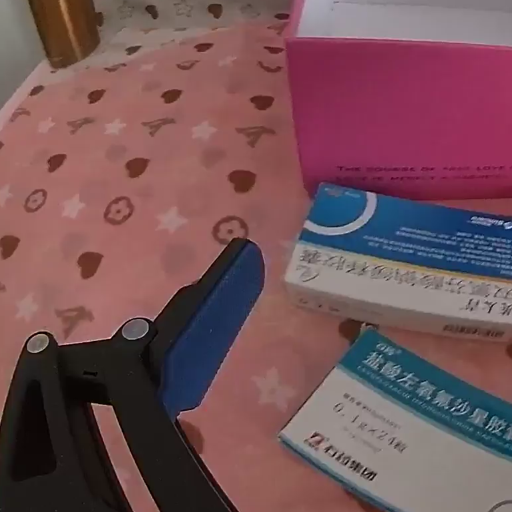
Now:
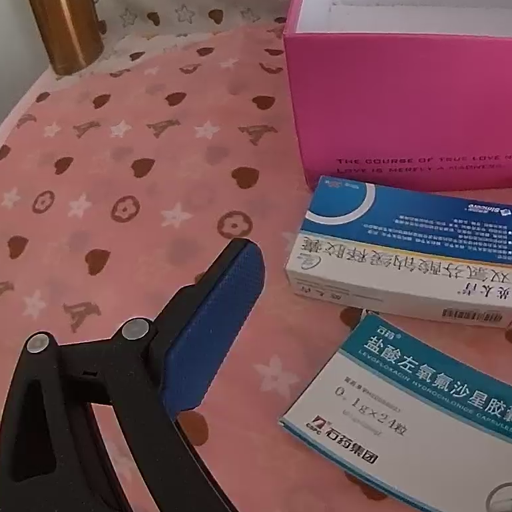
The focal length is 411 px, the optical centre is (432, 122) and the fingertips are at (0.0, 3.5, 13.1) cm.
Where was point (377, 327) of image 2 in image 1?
[377, 342]
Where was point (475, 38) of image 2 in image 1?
[481, 46]
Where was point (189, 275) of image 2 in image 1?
[186, 279]
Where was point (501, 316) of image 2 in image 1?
[503, 332]
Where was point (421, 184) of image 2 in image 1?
[423, 193]
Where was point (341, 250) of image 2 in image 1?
[340, 262]
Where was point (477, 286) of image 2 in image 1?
[480, 302]
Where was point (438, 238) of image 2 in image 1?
[440, 252]
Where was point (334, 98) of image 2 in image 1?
[332, 105]
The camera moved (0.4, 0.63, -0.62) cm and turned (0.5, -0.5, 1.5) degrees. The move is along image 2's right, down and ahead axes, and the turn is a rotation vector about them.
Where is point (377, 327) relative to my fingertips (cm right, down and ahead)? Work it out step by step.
Same point in image 1: (377, 342)
Lens distortion: too large to triangulate
Depth ≈ 15.4 cm
Right of the camera ≈ -2.3 cm
Down from the camera ≈ 8.5 cm
From the fingertips = (right, down, depth) − fingertips = (-2.3, 8.5, 15.4) − (0.0, 3.5, 13.1) = (-2.3, 5.0, 2.3) cm
Between the fingers? no
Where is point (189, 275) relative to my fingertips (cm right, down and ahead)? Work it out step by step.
Same point in image 1: (186, 279)
Lens distortion: too large to triangulate
Depth ≈ 17.3 cm
Right of the camera ≈ -12.4 cm
Down from the camera ≈ 7.9 cm
From the fingertips = (right, down, depth) − fingertips = (-12.4, 7.9, 17.3) − (0.0, 3.5, 13.1) = (-12.4, 4.4, 4.2) cm
Between the fingers? no
